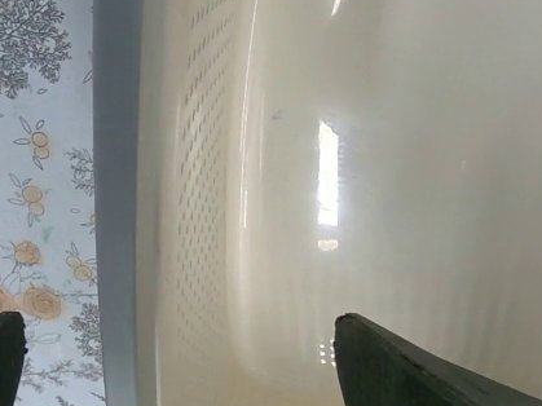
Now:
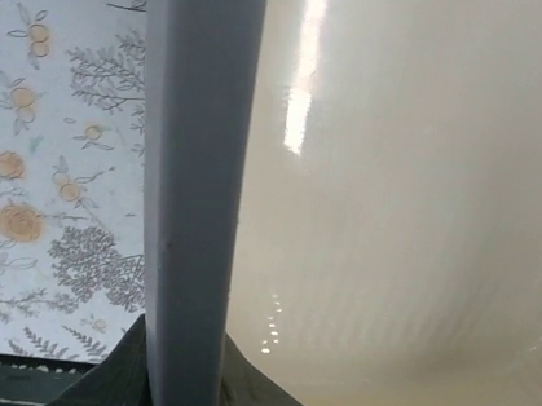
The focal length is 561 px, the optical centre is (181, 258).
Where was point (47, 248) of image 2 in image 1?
[68, 324]
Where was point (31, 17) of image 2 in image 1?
[32, 127]
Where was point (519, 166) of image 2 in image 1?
[502, 216]
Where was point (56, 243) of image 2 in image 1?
[76, 319]
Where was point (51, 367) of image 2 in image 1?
out of view
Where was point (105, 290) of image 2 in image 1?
hidden
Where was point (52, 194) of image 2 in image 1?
[67, 275]
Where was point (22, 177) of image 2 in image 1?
[39, 263]
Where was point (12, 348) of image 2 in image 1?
out of view
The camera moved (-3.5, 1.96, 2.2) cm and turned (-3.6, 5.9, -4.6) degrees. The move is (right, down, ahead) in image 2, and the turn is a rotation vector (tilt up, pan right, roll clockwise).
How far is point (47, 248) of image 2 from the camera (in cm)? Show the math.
Same point in image 1: (68, 324)
Lens distortion: small
Without the rotation = (68, 324) rotated by (3.6, -5.9, 4.6) degrees = (3, 278)
Shift in x = 3 - 47 = -44 px
Pixels from centre = 3 - 181 = -178 px
Depth = (focal length · move right - pixels from centre · move ahead) / shift = (561 · (-3.5) - (-178) · 2.2) / (-44) = (-1963.5 - (-391.6)) / (-44) = -1571.9 / (-44) = 35.7 cm
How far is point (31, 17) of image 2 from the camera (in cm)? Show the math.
Same point in image 1: (32, 127)
Lens distortion: small
Without the rotation = (32, 127) rotated by (3.6, -5.9, 4.6) degrees = (-22, 70)
Shift in x = -22 - 31 = -53 px
Pixels from centre = -22 - 181 = -203 px
Depth = (focal length · move right - pixels from centre · move ahead) / shift = (561 · (-3.5) - (-203) · 2.2) / (-53) = (-1963.5 - (-446.6)) / (-53) = -1516.9 / (-53) = 28.6 cm
